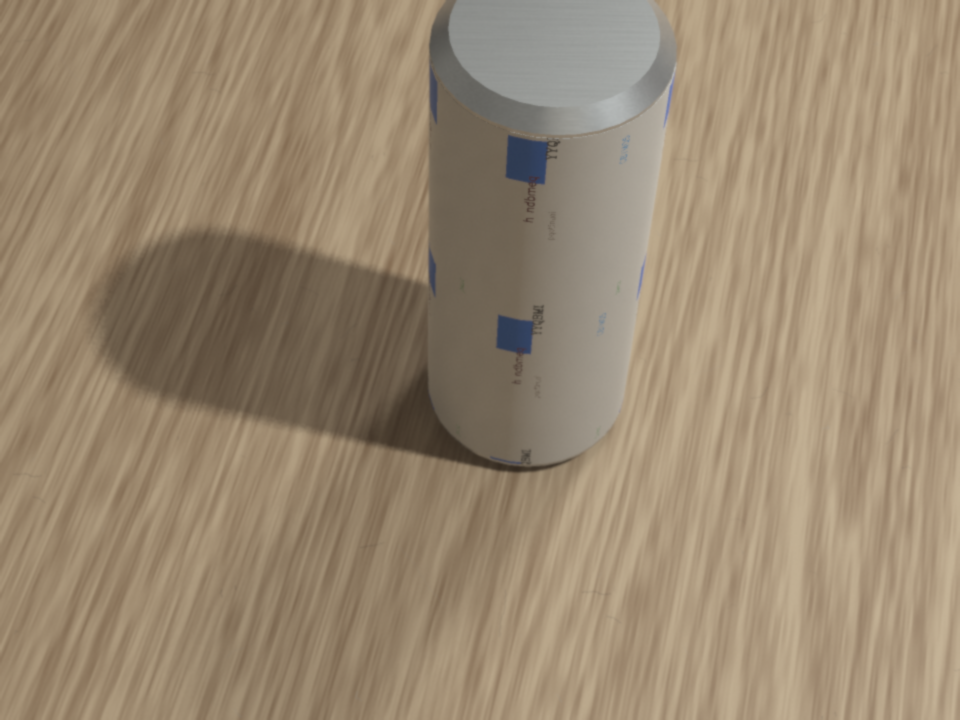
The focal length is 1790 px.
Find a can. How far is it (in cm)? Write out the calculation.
Pixel: (540, 215)
Endpoints: (428, 231), (649, 233)
Size in pixels = sqrt((649 - 428)^2 + (233 - 231)^2) = 221 px
Real size ≈ 5.2 cm
Distance from the camera = focal length * real size / size in pixels = 1790 * 5.2 / 221 = 42.1 cm
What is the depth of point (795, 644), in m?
0.446
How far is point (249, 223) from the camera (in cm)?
52.2
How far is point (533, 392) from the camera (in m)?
0.443
